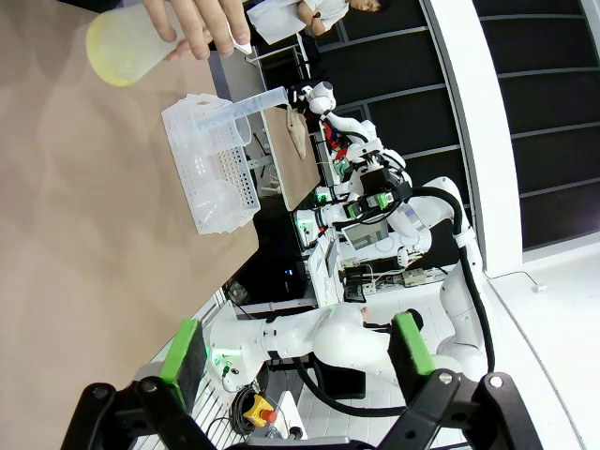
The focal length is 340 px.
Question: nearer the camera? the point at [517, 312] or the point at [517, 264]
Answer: The point at [517, 312]

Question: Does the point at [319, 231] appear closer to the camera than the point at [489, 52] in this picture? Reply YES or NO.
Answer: YES

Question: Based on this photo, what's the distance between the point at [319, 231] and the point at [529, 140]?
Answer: About 3.84 metres

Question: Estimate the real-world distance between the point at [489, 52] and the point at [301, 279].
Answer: About 3.92 metres

